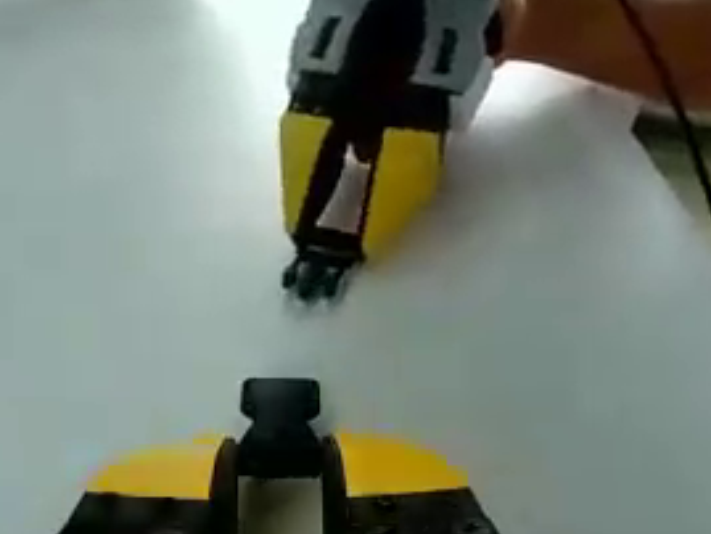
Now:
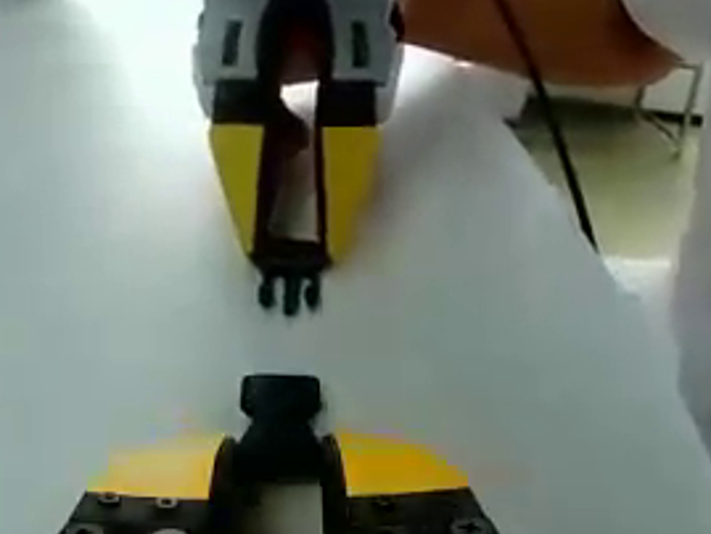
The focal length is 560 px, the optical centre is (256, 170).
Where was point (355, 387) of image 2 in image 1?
[520, 396]
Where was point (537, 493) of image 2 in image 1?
[674, 506]
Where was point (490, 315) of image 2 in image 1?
[638, 335]
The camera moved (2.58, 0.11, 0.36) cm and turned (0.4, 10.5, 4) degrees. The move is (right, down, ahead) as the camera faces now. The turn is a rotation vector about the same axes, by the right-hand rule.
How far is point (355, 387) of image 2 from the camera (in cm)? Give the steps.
Same point in image 1: (520, 396)
Lens distortion: too large to triangulate
Depth by eye ≈ 14.4 cm
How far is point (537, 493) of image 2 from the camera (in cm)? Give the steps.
Same point in image 1: (674, 506)
Lens distortion: too large to triangulate
Depth by eye ≈ 10.7 cm
